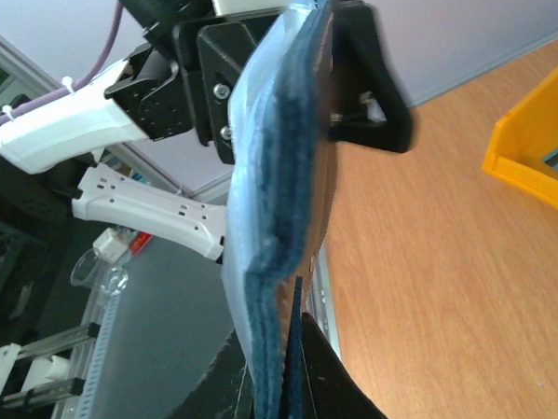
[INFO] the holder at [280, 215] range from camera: 6.6 cm.
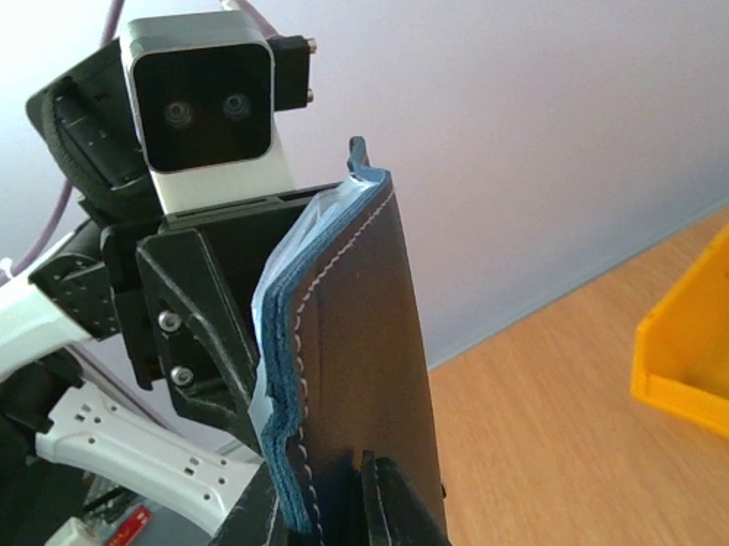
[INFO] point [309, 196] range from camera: 21.6 cm.
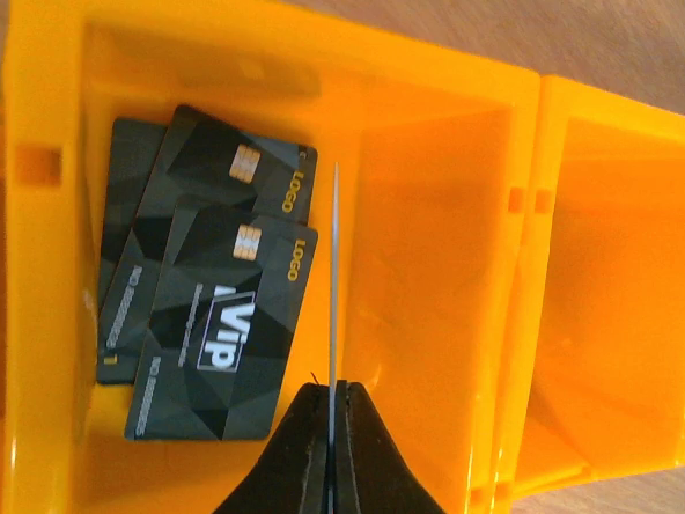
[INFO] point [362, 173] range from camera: 18.0 cm.
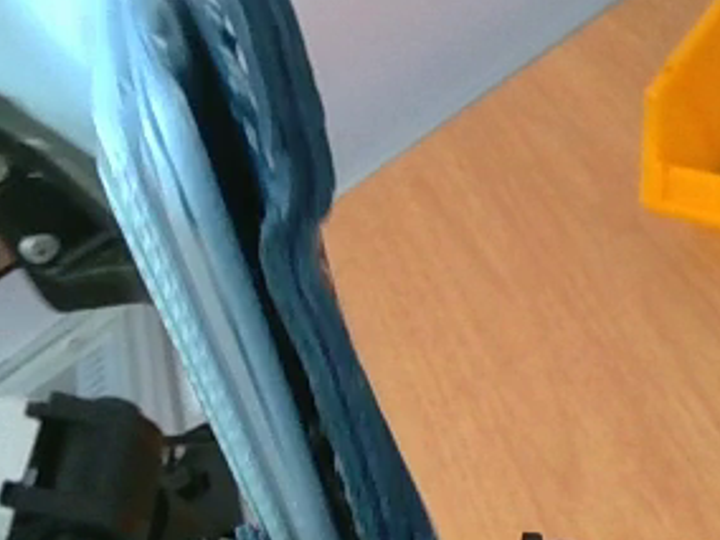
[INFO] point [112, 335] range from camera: 80.0 cm.
